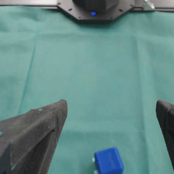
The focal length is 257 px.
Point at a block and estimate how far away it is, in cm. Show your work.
Position in the image: (109, 164)
Edge pixels: (96, 167), (121, 162)
Apparent span = √((121 - 96)² + (167 - 162)²) = 25 px
True span ≈ 4.1 cm
Depth = focal length × true span / apparent span = 257 × 4.1 / 25 = 42.1 cm
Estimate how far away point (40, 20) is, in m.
0.65
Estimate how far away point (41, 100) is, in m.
0.51
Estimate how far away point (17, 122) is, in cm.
11.6
